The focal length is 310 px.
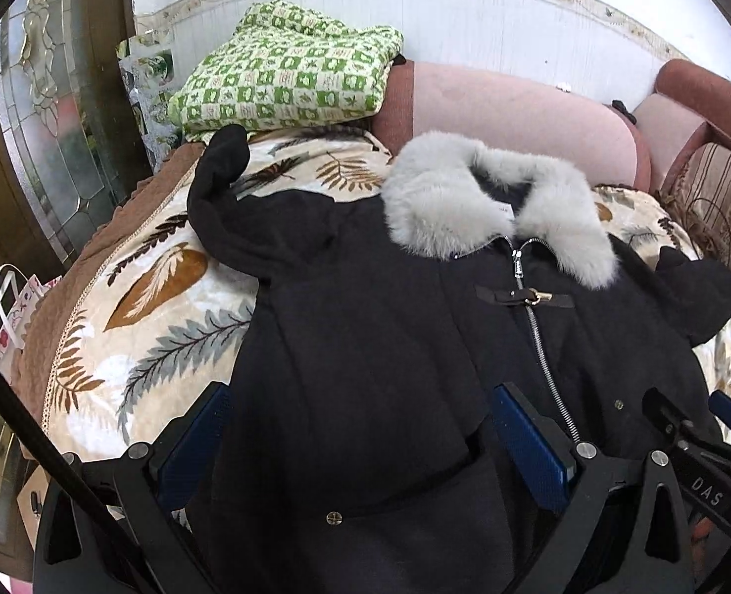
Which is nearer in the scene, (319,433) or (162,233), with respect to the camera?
(319,433)

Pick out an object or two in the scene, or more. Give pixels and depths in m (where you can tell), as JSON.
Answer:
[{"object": "grey fur collar", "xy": [493, 204], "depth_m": 0.356}, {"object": "green checked quilt", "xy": [285, 75], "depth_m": 0.475}, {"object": "black zip-up coat", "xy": [365, 352], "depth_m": 0.227}, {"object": "glass door", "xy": [47, 114]}]

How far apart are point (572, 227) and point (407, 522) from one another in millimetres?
376

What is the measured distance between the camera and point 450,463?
167 mm

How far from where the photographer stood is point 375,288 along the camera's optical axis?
0.29m

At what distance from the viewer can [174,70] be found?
620 millimetres

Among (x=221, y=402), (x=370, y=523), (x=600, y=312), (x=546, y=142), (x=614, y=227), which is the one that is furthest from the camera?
(x=546, y=142)

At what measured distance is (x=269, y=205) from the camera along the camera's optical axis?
0.31m

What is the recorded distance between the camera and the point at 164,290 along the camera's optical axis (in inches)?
11.54

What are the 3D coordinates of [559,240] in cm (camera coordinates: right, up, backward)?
(24.5, 7.1, -32.4)

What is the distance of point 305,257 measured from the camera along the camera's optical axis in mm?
277

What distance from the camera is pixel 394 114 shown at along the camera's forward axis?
0.58m

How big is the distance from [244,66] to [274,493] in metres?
0.74

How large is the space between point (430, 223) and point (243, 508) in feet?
1.06

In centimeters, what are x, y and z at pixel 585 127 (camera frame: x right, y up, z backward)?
(54.0, 41.4, -51.6)

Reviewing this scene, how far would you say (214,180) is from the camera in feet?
1.04

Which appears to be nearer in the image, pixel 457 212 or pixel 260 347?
pixel 260 347

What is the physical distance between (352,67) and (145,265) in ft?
1.64
